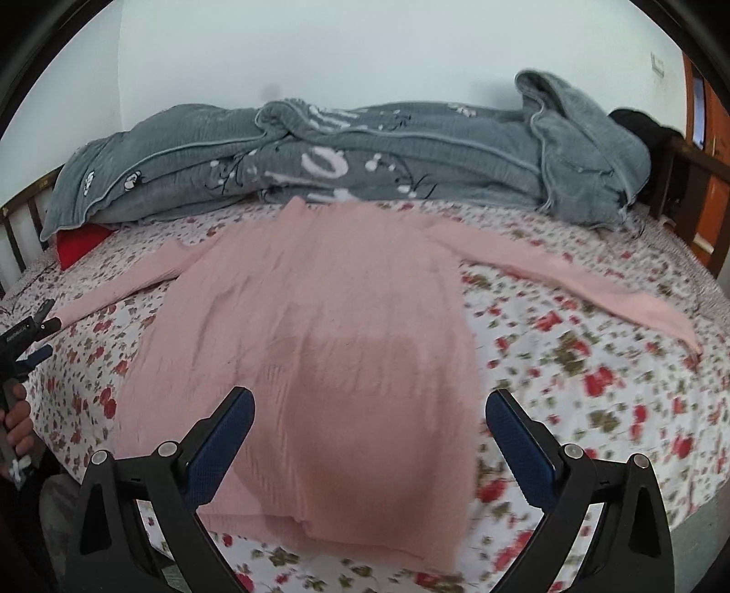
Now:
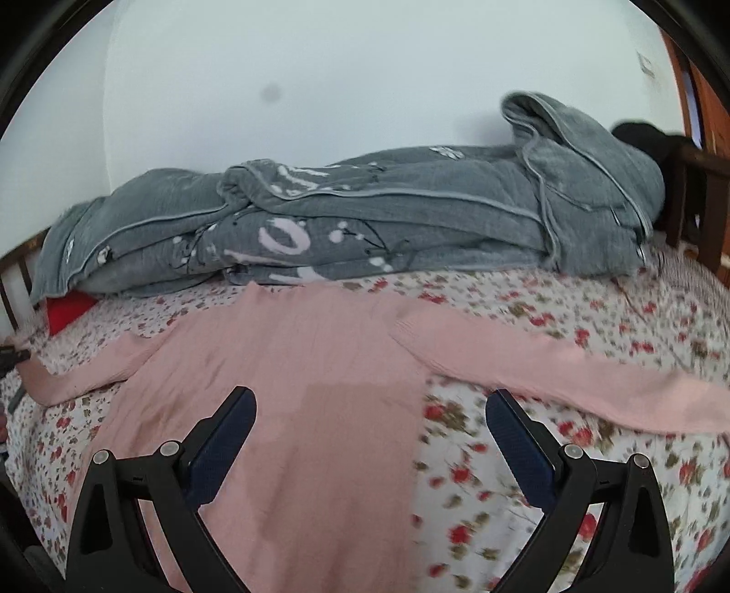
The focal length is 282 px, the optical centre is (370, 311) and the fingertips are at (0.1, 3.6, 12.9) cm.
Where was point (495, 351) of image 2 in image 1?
[502, 252]
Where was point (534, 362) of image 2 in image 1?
[529, 260]
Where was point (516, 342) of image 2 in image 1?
[515, 250]
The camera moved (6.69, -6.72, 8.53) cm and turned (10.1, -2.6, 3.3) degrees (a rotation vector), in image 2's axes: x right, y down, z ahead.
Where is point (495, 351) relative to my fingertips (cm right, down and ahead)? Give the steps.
In image 1: (502, 252)
Lens distortion: too large to triangulate
Depth by eye ≈ 25.1 cm
Right of the camera ≈ 12.1 cm
Down from the camera ≈ 3.9 cm
From the fingertips = (right, down, depth) - fingertips = (12.1, 3.9, 25.1) - (0.1, 3.6, 12.9) = (12.0, 0.3, 12.2) cm
Between the fingers? no
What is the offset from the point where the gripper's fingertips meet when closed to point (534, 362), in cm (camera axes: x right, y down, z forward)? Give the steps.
In image 1: (529, 260)
Lens distortion: too large to triangulate
Depth by eye ≈ 22.5 cm
Right of the camera ≈ 15.1 cm
Down from the camera ≈ 4.7 cm
From the fingertips = (right, down, depth) - fingertips = (15.1, 4.7, 22.5) - (0.1, 3.6, 12.9) = (15.0, 1.1, 9.6) cm
Between the fingers? no
